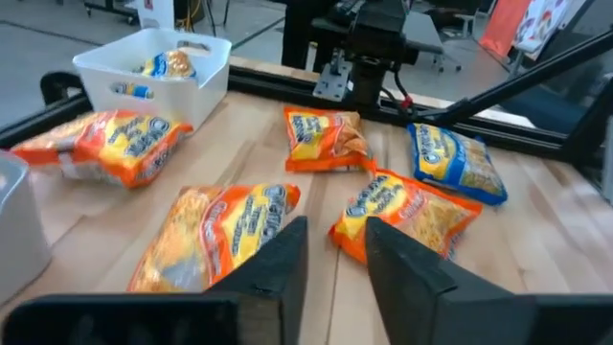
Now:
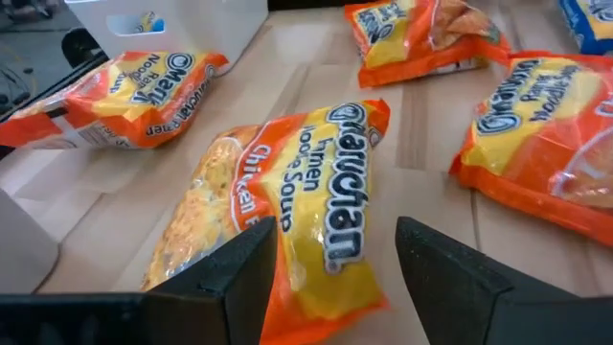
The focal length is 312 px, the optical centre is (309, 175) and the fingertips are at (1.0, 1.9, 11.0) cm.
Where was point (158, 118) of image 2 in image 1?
[142, 167]
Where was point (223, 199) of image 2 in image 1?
[194, 232]
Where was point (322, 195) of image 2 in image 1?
[256, 237]
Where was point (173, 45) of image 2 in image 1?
[154, 110]
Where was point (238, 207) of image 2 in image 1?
[205, 238]
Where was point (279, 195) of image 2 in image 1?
[232, 235]
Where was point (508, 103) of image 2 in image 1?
[364, 200]
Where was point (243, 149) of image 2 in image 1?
[210, 203]
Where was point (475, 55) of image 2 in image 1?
[358, 163]
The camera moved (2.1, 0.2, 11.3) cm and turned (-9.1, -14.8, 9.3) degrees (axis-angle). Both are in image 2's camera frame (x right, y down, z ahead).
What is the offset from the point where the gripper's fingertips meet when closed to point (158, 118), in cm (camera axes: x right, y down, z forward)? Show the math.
Same point in image 1: (142, 167)
Lens distortion: small
Without the rotation = (142, 167) rotated by (9.1, 14.8, -9.3) degrees = (231, 139)
Shift in x = 231 − 158 = 73 px
Pixels from centre = 231 − 309 = -78 px
Depth = (focal length × move right − pixels from centre × move ahead) / shift = (312 × 2.1 − (-78) × 11.3) / 73 = (655.2 − (-881.4)) / 73 = 1536.6 / 73 = 21.0 cm
Right of the camera = (x − centre x) × depth / focal length = (158 − 309) × 21.0 / 312 = -10.2 cm
Down from the camera = (y − centre y) × depth / focal length = (118 − 175) × 21.0 / 312 = -3.8 cm
From the fingertips = (right, down, depth) − fingertips = (-10.2, -3.8, 21.0) − (1.0, 1.9, 11.0) = (-11.2, -5.7, 10.0) cm
Would the fingertips close on that exact spot? no
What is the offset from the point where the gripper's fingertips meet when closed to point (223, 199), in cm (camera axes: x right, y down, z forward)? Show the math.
Same point in image 1: (194, 232)
Lens distortion: small
Without the rotation = (194, 232) rotated by (9.1, 14.8, -9.3) degrees = (286, 190)
Shift in x = 286 − 223 = 63 px
Pixels from centre = 286 − 309 = -23 px
Depth = (focal length × move right − pixels from centre × move ahead) / shift = (312 × 2.1 − (-23) × 11.3) / 63 = (655.2 − (-259.9)) / 63 = 915.1 / 63 = 14.5 cm
Right of the camera = (x − centre x) × depth / focal length = (223 − 309) × 14.5 / 312 = -4.0 cm
Down from the camera = (y − centre y) × depth / focal length = (199 − 175) × 14.5 / 312 = 1.1 cm
From the fingertips = (right, down, depth) − fingertips = (-4.0, 1.1, 14.5) − (1.0, 1.9, 11.0) = (-5.0, -0.8, 3.5) cm
Would the fingertips close on that exact spot? no
